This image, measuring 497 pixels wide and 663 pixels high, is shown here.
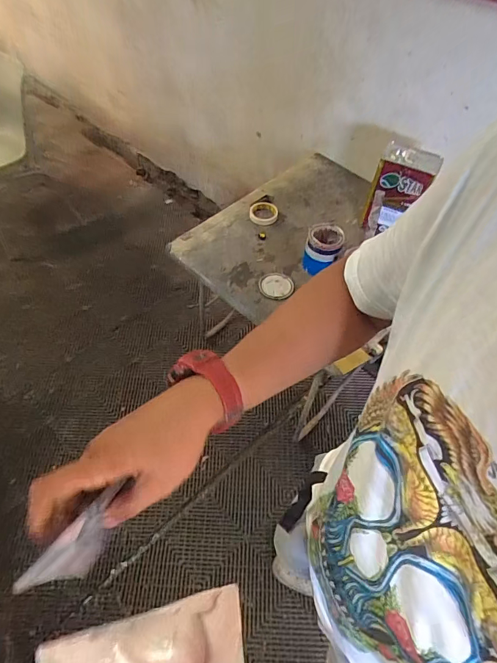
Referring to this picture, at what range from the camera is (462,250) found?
27.3cm

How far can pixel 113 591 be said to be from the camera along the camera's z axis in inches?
49.02

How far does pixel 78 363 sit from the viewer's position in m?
1.741

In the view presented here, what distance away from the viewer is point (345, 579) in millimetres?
374

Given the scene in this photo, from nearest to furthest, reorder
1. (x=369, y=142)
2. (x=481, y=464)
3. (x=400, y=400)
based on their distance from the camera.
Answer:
(x=481, y=464) < (x=400, y=400) < (x=369, y=142)

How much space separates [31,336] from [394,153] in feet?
5.179

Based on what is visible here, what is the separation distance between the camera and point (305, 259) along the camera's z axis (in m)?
1.203

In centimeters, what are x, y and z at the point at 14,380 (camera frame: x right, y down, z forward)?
(-96.6, 20.1, 167.4)

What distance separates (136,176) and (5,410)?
1.687 metres

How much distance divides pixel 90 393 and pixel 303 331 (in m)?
1.454

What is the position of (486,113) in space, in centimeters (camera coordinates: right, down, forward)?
(68.2, -62.6, 116.0)

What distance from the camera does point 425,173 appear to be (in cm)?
118.1

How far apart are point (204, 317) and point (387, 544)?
156.2 centimetres

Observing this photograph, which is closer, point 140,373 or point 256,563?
point 256,563

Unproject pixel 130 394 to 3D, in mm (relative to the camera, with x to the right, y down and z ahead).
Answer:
(-489, 260, 1684)

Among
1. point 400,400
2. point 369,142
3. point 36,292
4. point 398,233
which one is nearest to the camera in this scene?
point 400,400

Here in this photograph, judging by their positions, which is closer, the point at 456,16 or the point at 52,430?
the point at 456,16

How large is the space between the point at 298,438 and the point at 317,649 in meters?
0.627

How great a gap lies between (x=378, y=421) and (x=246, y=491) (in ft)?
3.959

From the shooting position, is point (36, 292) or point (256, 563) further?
point (36, 292)

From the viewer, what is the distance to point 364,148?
4.670 ft

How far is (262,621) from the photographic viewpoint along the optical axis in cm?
123.0

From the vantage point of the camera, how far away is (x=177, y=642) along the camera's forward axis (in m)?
0.294
